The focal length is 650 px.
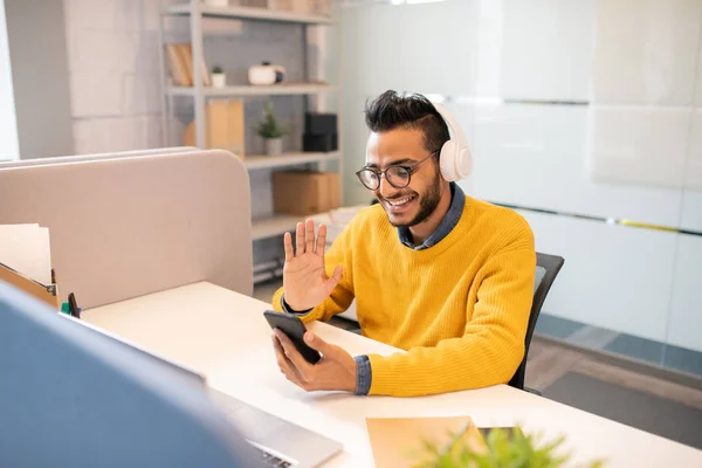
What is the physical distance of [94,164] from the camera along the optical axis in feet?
5.42

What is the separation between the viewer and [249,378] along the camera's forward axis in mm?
1279

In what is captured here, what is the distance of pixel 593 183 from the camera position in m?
3.08

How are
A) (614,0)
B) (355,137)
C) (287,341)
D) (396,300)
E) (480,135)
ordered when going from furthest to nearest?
1. (355,137)
2. (480,135)
3. (614,0)
4. (396,300)
5. (287,341)

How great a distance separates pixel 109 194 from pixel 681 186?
7.72 ft

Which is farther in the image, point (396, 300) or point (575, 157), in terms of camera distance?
point (575, 157)

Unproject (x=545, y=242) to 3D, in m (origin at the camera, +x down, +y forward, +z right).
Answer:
(0.04, 3.29, 0.99)

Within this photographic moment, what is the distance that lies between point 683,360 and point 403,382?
7.39ft

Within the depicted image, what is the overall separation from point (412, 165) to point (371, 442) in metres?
0.74

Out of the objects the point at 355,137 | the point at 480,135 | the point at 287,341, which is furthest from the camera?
the point at 355,137

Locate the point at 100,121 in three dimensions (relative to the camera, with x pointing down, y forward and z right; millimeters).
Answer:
(-580, 3318, -1289)

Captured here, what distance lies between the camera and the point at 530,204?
332cm

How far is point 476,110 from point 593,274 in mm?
1045

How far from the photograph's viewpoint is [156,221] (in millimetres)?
1812

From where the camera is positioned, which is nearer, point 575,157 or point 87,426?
point 87,426

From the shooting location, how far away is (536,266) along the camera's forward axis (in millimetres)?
1487

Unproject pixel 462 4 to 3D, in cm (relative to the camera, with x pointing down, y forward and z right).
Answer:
(-121, 340, 59)

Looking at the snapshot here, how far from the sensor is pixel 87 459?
0.44m

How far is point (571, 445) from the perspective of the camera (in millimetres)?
1015

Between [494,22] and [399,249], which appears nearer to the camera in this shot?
[399,249]

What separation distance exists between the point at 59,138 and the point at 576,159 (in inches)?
99.3

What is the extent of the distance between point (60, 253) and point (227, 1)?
215cm

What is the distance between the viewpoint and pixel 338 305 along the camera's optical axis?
1.71 m
